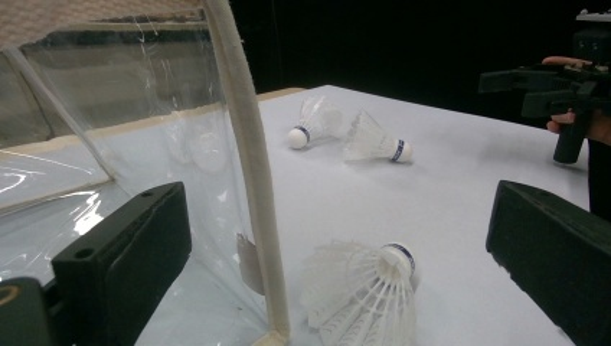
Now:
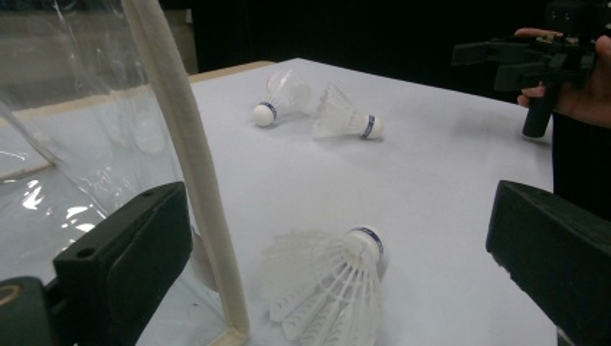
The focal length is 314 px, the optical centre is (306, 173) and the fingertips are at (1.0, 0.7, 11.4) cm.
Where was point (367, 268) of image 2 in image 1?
[399, 282]
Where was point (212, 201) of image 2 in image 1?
[268, 210]
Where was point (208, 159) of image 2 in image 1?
[268, 174]
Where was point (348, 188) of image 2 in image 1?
[379, 207]
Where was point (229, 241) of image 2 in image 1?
[278, 247]
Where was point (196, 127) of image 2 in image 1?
[260, 145]
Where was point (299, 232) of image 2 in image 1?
[337, 244]
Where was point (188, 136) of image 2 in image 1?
[253, 153]
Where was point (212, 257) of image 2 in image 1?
[262, 262]
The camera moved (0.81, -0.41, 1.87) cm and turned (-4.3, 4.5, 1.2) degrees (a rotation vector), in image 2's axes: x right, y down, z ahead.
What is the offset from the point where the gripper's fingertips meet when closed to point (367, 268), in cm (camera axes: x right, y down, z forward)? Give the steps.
In image 1: (399, 282)
Lens distortion: small
Without the rotation = (399, 282) rotated by (4.3, -4.5, -1.2) degrees = (373, 253)
Disparity in y = 253 − 268 = -15 px
Pixels from centre = 253 − 173 = 80 px
Depth = (focal length × move down − pixels from centre × move ahead) / disparity = (314 × (-0.41) − 80 × 1.87) / (-15) = (-128.74 − 149.6) / (-15) = -278.34 / (-15) = 18.6 cm
Right of the camera = (x − centre x) × depth / focal length = (367 − 306) × 18.6 / 314 = 3.6 cm
Down from the camera = (y − centre y) × depth / focal length = (268 − 173) × 18.6 / 314 = 5.6 cm
Offset = (right, down, depth) − fingertips = (3.6, 5.6, 18.6) − (1.0, 0.7, 11.4) = (2.6, 4.9, 7.2) cm
Between the fingers? no
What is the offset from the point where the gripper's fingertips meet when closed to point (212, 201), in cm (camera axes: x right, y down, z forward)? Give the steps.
In image 1: (268, 210)
Lens distortion: small
Without the rotation = (268, 210) rotated by (4.3, -4.5, -1.2) degrees = (244, 188)
Disparity in x = 244 − 212 = 32 px
Pixels from centre = 244 − 306 = -62 px
Depth = (focal length × move right − pixels from centre × move ahead) / disparity = (314 × 0.81 − (-62) × 1.87) / 32 = (254.34 − (-115.94)) / 32 = 370.28 / 32 = 11.6 cm
Right of the camera = (x − centre x) × depth / focal length = (212 − 306) × 11.6 / 314 = -3.5 cm
Down from the camera = (y − centre y) × depth / focal length = (201 − 173) × 11.6 / 314 = 1.0 cm
Offset = (right, down, depth) − fingertips = (-3.5, 1.0, 11.6) − (1.0, 0.7, 11.4) = (-4.5, 0.3, 0.2) cm
Between the fingers? maybe
